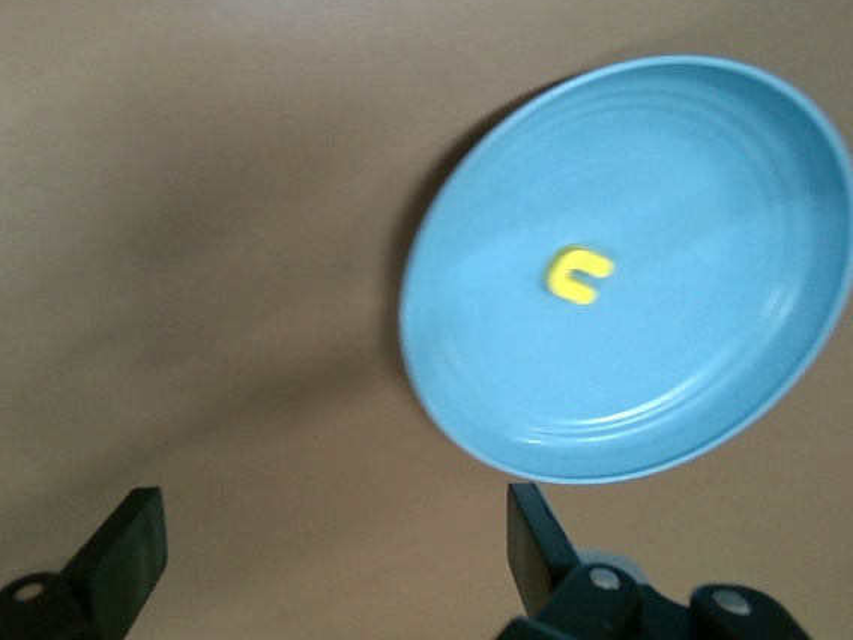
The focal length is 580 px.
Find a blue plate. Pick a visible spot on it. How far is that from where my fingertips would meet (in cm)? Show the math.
Where the fingertips would meet: at (337, 493), depth ≈ 16.4 cm
Blue plate: at (628, 271), depth ≈ 26.3 cm
Forward = object depth - fingertip depth = 26.3 - 16.4 = 9.9 cm
Right of the fingertips ≈ 12.6 cm
Down from the fingertips ≈ -6.5 cm
Straight-line distance = sqrt(forward^2 + right^2 + down^2) = sqrt(9.9^2 + 12.6^2 + (-6.5)^2) = 17.3 cm
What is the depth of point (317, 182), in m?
0.238
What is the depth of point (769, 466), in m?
0.325
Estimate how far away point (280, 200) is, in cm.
24.0
